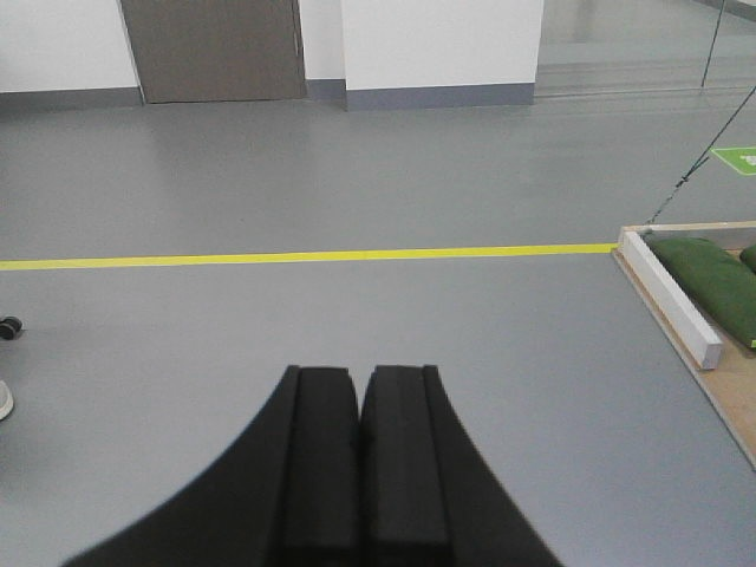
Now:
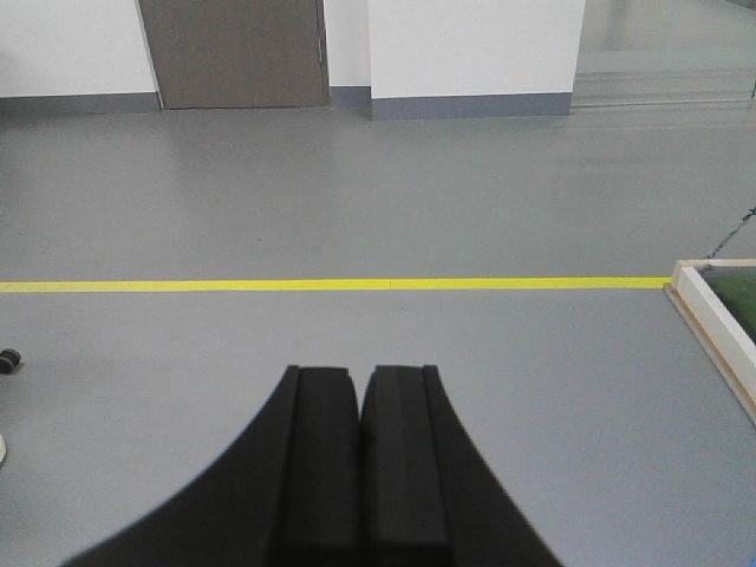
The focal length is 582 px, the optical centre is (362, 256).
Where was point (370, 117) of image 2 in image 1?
[345, 108]
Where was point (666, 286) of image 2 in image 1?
[613, 250]
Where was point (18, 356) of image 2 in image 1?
[19, 323]
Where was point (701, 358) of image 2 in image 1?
[641, 310]
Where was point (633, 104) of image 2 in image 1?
[593, 93]
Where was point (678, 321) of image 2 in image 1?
[623, 281]
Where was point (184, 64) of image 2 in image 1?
[166, 59]
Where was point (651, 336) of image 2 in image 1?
[598, 293]
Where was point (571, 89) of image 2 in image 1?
[533, 79]
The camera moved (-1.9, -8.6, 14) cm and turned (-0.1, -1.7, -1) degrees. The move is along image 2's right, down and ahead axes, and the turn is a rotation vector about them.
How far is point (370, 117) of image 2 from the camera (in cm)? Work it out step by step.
In image 1: (345, 108)
Lens distortion: small
Corrected for the turn = (345, 108) rotated by (0.1, 1.7, 1) degrees = (365, 107)
Shift in y = 107 - 117 = -10 px
Pixels from centre = 107 - 256 = -149 px
Depth = (focal length × move down - pixels from centre × move ahead) / shift = (582 × (-8.6) - (-149) × 14) / (-10) = (-5005.2 - (-2086)) / (-10) = -2919.2 / (-10) = 291.9 cm
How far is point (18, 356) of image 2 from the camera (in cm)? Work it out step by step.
In image 1: (19, 323)
Lens distortion: small
Corrected for the turn = (19, 323) rotated by (0.1, 1.7, 1) degrees = (41, 315)
Shift in y = 315 - 356 = -41 px
Pixels from centre = 315 - 256 = 59 px
Depth = (focal length × move down - pixels from centre × move ahead) / shift = (582 × (-8.6) - 59 × 14) / (-41) = (-5005.2 - 826) / (-41) = -5831.2 / (-41) = 142.2 cm
